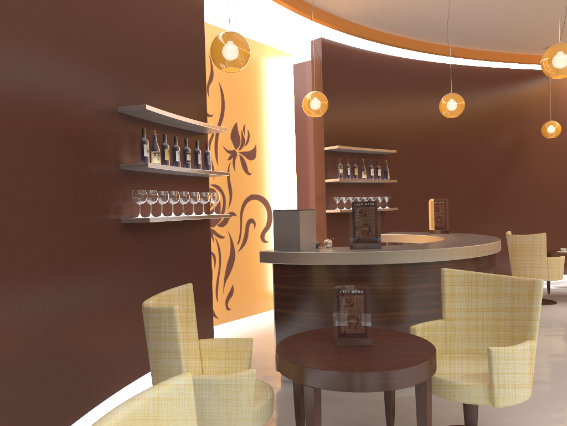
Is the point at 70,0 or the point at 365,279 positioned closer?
the point at 70,0

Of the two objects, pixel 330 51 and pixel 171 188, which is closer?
pixel 171 188

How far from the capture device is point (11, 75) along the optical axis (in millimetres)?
2660

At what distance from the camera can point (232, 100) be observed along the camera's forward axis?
648cm

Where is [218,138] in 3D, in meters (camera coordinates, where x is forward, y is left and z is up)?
(6.28, 0.83, 0.95)

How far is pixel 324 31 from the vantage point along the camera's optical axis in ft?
22.3

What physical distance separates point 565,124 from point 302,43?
5191 millimetres

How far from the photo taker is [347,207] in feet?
23.4

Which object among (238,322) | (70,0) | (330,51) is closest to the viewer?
(70,0)

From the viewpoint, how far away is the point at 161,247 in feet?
14.4

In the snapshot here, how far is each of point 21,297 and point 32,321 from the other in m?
0.18

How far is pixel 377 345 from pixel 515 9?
5.73m

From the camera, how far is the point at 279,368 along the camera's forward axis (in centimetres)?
261

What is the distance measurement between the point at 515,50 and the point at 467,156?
1.94m

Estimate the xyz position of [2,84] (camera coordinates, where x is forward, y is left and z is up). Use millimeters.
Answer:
(2577, 1475, 676)

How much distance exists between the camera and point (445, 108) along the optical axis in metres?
5.86

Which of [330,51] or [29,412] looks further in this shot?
[330,51]

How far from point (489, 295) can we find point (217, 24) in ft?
16.2

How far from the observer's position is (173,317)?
2.28 metres

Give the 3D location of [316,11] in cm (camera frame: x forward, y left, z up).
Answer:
(627, -42, 257)

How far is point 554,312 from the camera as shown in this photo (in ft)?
21.0

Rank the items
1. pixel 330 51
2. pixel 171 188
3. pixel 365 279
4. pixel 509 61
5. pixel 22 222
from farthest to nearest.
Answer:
1. pixel 509 61
2. pixel 330 51
3. pixel 171 188
4. pixel 365 279
5. pixel 22 222

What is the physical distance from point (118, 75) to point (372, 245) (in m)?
2.44
